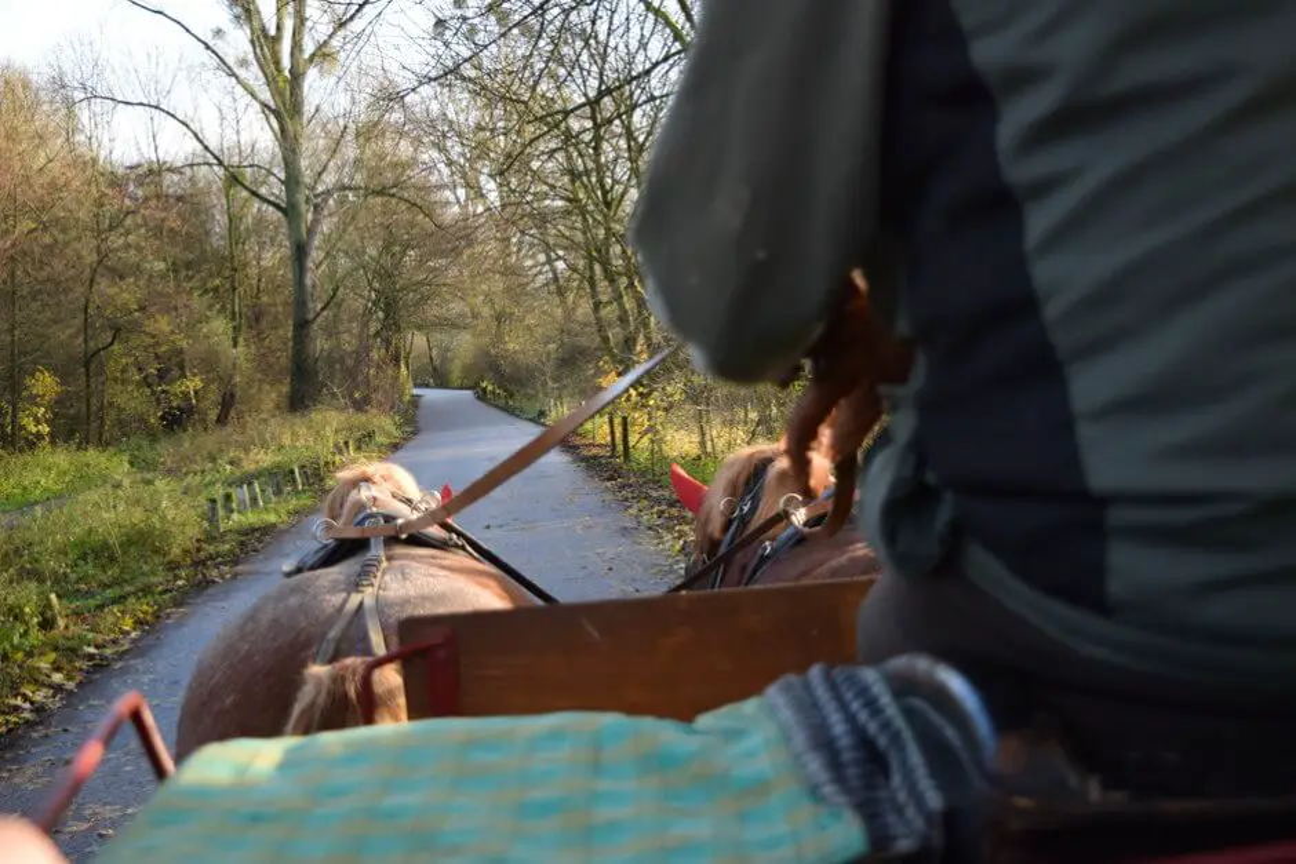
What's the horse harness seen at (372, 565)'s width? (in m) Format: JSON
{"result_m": 0.54}
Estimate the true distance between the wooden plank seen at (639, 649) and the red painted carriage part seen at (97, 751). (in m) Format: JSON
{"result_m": 0.93}
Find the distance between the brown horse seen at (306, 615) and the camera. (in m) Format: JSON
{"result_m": 3.36}
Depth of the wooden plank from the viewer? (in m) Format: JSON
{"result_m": 2.67}
